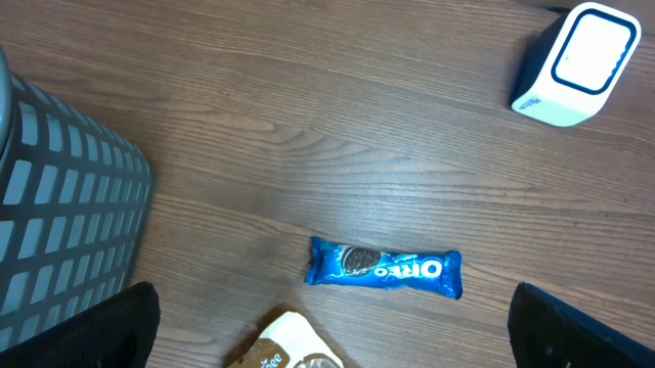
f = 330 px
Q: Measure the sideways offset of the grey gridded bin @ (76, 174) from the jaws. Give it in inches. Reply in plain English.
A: Lining my fingers up with the grey gridded bin @ (76, 174) takes a sideways move of 7.2 in left.
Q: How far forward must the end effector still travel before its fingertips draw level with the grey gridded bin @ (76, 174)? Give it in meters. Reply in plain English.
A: The fingertips would draw level with the grey gridded bin @ (76, 174) after a forward move of 0.146 m.
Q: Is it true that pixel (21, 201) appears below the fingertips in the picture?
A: No.
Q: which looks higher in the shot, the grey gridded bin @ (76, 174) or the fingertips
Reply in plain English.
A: In the shot, the grey gridded bin @ (76, 174) appears higher than the fingertips.
